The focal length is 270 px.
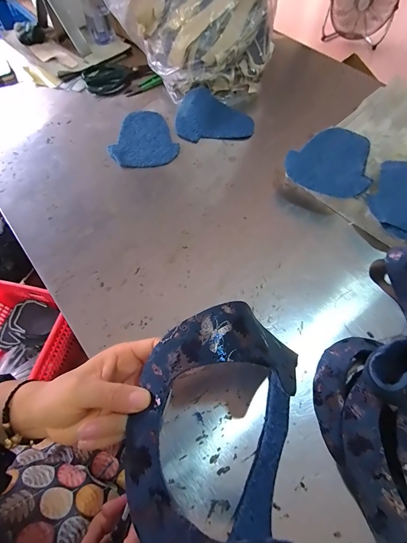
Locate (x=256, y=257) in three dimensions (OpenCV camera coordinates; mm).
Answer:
(78, -20, 404)

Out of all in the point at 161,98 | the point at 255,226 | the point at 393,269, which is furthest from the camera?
the point at 161,98

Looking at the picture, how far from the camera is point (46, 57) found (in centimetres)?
68.7

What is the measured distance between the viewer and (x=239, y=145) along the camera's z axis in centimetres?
53.2

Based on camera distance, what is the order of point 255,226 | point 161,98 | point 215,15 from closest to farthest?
point 255,226 → point 215,15 → point 161,98

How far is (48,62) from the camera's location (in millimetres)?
675

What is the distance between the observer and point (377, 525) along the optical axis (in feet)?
0.843

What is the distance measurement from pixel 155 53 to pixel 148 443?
0.696m

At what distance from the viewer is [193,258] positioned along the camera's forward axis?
40.5 cm

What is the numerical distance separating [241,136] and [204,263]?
296mm

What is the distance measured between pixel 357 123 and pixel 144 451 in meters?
0.641

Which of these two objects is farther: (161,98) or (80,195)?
(161,98)

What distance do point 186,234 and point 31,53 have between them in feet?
2.311

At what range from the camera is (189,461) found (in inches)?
11.26

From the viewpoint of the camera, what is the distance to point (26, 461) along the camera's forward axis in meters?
0.350

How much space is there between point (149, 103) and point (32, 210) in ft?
1.145

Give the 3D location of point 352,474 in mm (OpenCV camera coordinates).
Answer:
(148, 202, 273)

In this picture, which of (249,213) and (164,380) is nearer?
(164,380)

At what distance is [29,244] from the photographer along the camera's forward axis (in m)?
0.423

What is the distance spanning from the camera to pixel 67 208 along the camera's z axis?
0.460 metres

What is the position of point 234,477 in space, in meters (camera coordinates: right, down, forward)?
(0.032, 0.212, 0.282)

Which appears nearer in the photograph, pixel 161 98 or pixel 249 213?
pixel 249 213

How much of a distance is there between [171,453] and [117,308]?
0.593 ft
